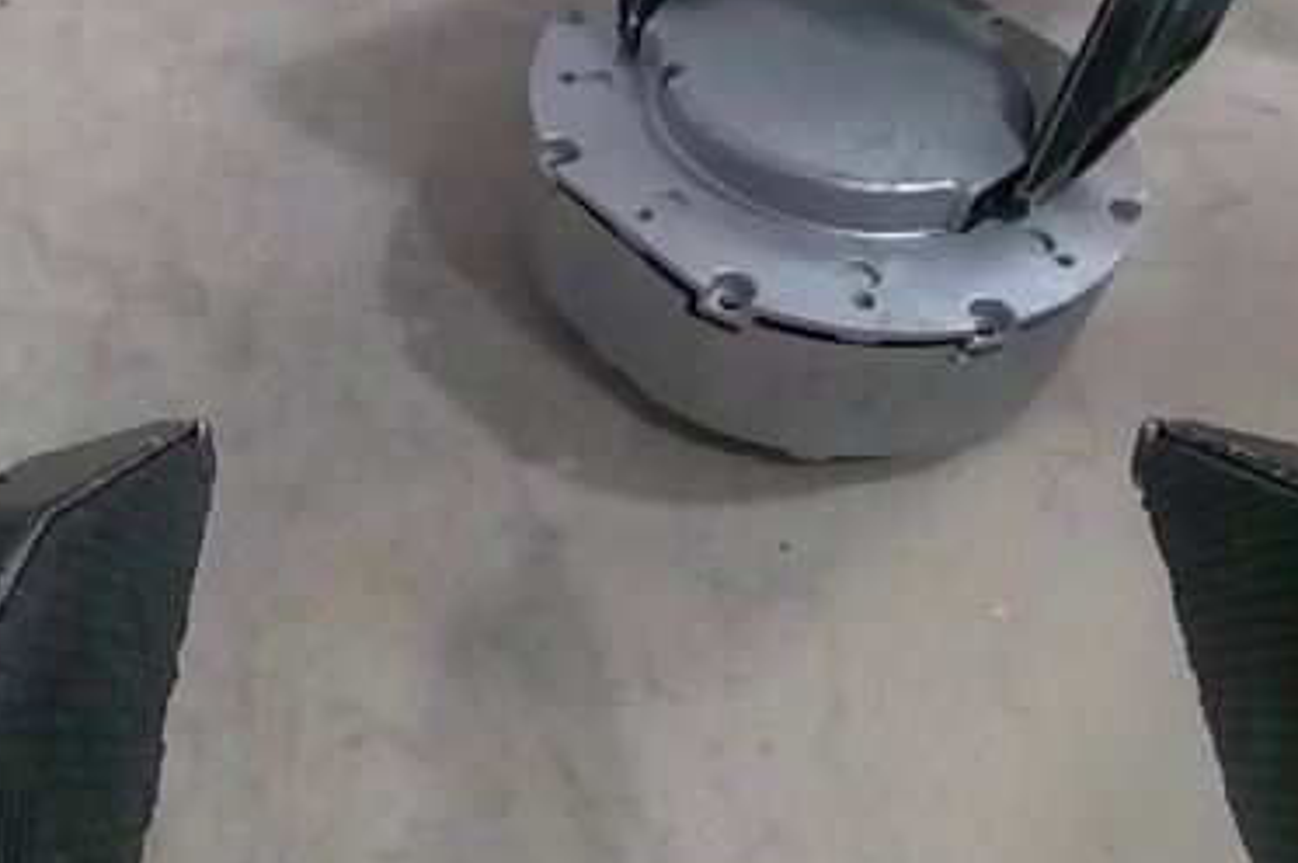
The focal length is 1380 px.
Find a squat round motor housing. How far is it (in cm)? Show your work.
Position in the image: (770, 172)
Opposite edges: (534, 210), (1139, 210)
Apparent size = 1139 - 534 = 605 px
True size: about 8.9 cm
Distance = focal length * true size / apparent size = 1380 * 8.9 / 605 = 20.3 cm
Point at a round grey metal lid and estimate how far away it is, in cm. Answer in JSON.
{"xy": [847, 99], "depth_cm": 20.1}
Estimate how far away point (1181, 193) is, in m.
0.250
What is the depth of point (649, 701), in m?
0.178
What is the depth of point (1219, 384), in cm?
22.0
